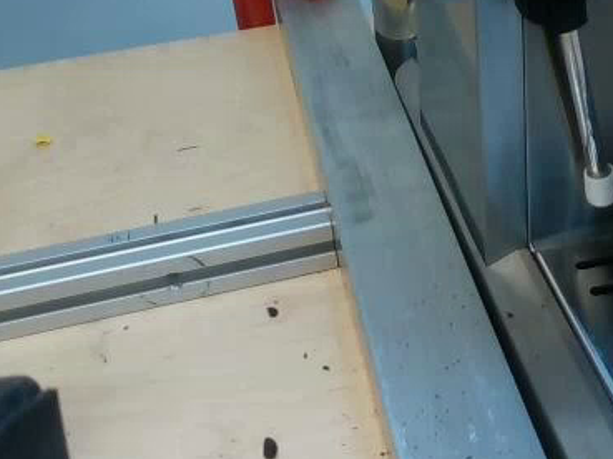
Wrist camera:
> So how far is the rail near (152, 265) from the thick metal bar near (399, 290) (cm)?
~13.6 centimetres
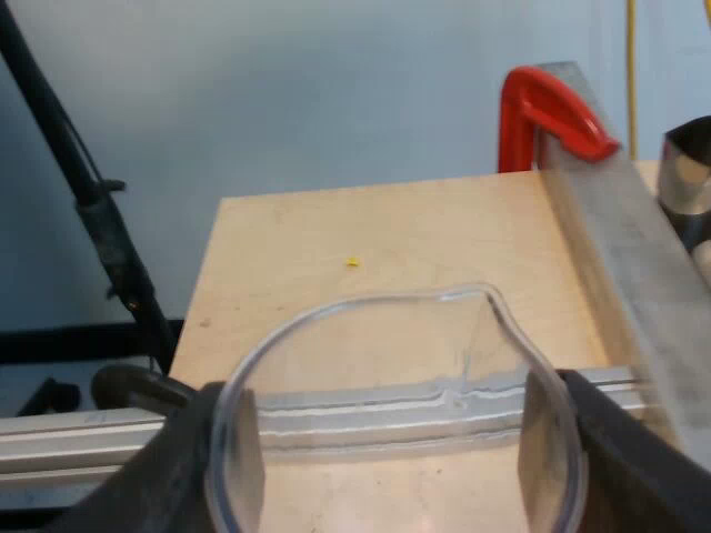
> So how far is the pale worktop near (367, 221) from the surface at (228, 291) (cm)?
~12.7 centimetres
